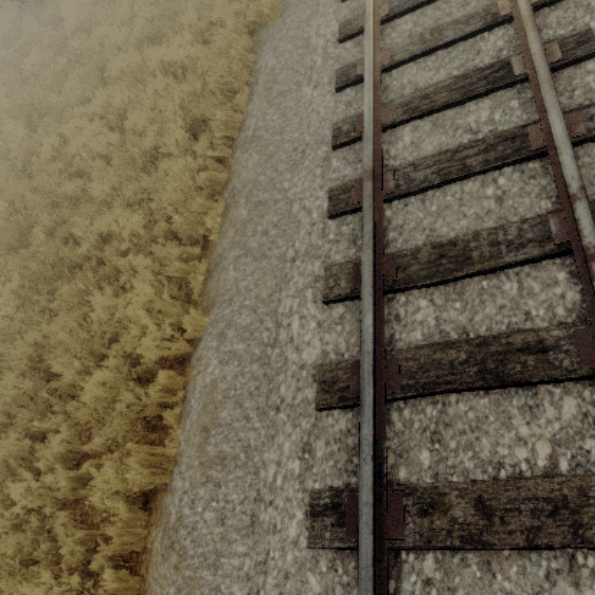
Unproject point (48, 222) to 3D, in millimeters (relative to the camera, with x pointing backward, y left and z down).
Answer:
(-8536, 4334, -1235)

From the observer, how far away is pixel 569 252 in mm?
3246

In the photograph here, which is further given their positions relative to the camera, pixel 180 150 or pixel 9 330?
pixel 180 150

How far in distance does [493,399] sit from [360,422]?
2.92 feet

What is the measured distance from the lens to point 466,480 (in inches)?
107

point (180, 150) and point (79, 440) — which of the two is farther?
point (180, 150)

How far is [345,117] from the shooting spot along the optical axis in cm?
543

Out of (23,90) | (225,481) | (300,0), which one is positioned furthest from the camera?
(23,90)

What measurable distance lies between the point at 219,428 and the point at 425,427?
1.89m

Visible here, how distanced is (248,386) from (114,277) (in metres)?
3.84

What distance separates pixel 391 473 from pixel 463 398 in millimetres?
709

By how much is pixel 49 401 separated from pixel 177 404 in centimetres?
227

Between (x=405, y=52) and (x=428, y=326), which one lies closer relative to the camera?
(x=428, y=326)

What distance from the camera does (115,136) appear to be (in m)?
8.49

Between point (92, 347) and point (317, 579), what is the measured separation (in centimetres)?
451

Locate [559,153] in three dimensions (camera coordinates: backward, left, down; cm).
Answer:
(-350, -195, -104)

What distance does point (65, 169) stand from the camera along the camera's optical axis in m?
9.69

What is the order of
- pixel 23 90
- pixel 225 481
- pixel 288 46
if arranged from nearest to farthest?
pixel 225 481 < pixel 288 46 < pixel 23 90

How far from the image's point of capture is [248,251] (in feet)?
17.1

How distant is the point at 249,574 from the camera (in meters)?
3.15

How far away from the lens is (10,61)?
1557 centimetres

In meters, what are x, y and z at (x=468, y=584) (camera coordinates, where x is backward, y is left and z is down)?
(-2.41, -0.99, 1.65)

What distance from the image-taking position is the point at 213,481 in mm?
3759
